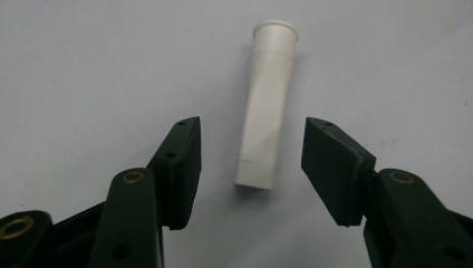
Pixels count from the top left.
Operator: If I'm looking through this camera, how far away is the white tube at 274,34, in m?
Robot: 0.130m
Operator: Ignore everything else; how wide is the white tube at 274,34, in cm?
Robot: 1.8cm
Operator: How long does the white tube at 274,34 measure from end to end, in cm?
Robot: 8.8cm
